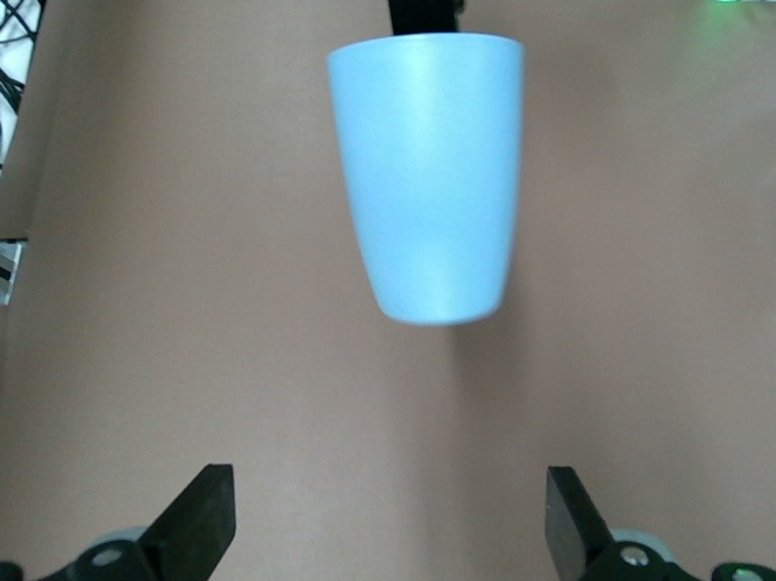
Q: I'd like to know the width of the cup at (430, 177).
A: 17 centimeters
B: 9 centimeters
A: B
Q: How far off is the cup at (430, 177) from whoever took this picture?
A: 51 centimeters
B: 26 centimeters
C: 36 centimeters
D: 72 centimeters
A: B
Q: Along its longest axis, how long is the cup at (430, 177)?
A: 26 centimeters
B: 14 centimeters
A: B
